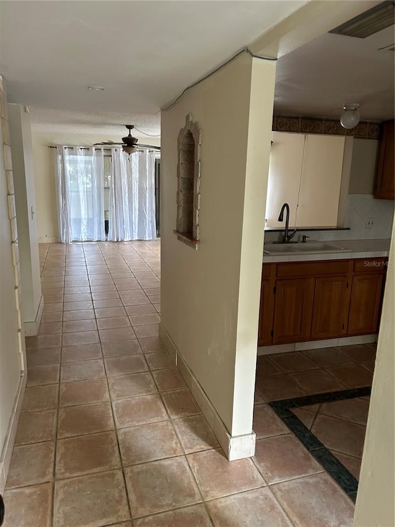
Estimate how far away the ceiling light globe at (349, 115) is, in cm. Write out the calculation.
Opposite edges: (349, 104), (349, 129)
True size: about 18.5 cm
Size in pixels = 129 - 104 = 25 px
Focal length: about 380 px
Depth = focal length * true size / size in pixels = 380 * 18.5 / 25 = 281.2 cm
